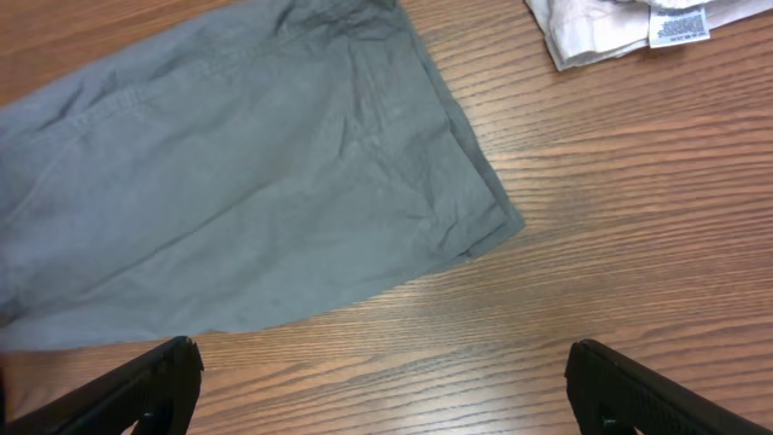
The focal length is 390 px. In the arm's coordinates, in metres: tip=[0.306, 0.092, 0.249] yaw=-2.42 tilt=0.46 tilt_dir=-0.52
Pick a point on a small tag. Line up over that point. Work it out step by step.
Small tag: at (678, 24)
Where the gripper would land: (430, 257)
Error right in the image ≈ 0.185 m
Error up in the image ≈ 0.180 m
Image right, in the arm's axes = (cos(yaw), sin(yaw)) = (cos(-2.42), sin(-2.42)) = (-0.751, -0.661)
Image up, in the arm's axes = (-sin(yaw), cos(yaw)) = (0.661, -0.751)
Move = error right × image right + error up × image up = 0.185 × (-0.751, -0.661) + 0.180 × (0.661, -0.751) = (-0.020, -0.257) m
New position = tip + move = (0.306, 0.092) + (-0.020, -0.257) = (0.286, -0.165) m
Length of the move = √((-0.020)² + (-0.257)²) = 0.258 m
Already lined up (within 0.02 m)? 0.258 ≥ 0.02, so no
